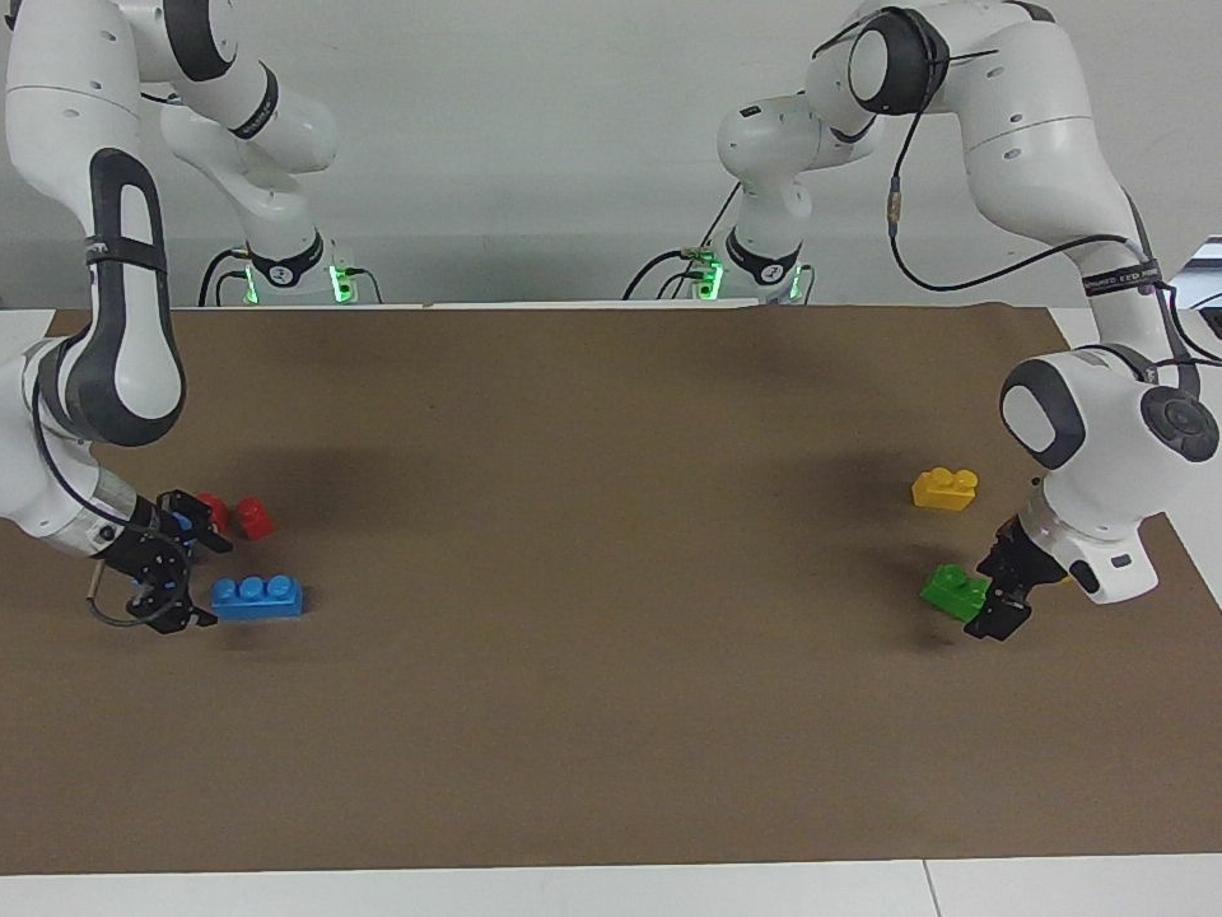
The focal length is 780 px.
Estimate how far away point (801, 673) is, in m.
0.906
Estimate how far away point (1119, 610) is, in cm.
96.1
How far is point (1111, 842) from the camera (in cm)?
81.0
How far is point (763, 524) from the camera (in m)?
1.021
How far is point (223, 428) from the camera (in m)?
1.091
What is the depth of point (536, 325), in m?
1.229
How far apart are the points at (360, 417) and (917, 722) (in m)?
0.800
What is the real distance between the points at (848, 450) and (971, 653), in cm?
30.5
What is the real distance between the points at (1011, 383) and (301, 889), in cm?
86.0
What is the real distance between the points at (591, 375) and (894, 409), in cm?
44.2
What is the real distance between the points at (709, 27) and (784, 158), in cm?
56.3
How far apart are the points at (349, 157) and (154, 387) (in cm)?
118.8
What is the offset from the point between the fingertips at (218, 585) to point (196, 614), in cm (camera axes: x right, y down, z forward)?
-0.2, 2.3, -5.4
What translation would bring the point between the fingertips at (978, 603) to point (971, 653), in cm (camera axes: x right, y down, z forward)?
-1.5, 5.7, -1.3
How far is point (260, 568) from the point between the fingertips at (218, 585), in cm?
7.4
